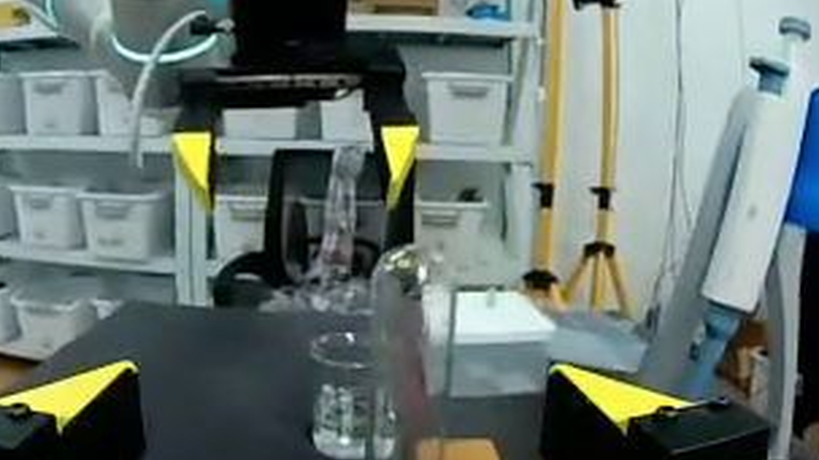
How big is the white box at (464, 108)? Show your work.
Actual size: about 26.3 cm
Opposite edges: (429, 107), (507, 111)
Size in the image = sqrt((507 - 429)^2 + (111 - 107)^2) = 78 px
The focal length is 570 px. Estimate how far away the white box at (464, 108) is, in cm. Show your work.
Depth = focal length * actual size / size in the image = 570 * 26.3 / 78 = 192.2 cm
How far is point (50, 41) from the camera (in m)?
2.119
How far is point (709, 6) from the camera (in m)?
2.238
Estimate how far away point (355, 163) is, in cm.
164.2
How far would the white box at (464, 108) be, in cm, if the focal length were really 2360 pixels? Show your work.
Depth = focal length * actual size / size in the image = 2360 * 26.3 / 78 = 795.7 cm
